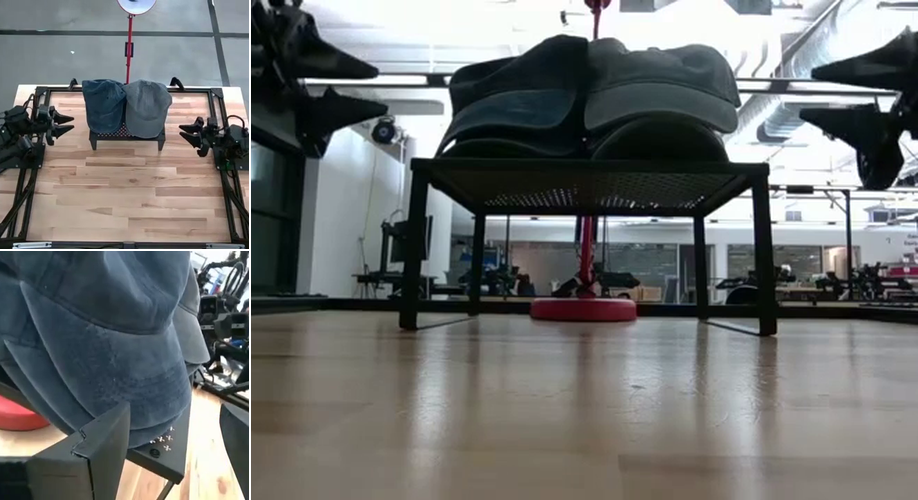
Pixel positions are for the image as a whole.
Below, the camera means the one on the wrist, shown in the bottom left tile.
1. does the gripper's pointing line pass within 4 cm of the blue hat @ <98, 341>
Answer yes or no.
no
2. Tell me how much farther the gripper must advance to line up with the blue hat @ <98, 341>. I need it in cm. No need to be exact.
approx. 7 cm
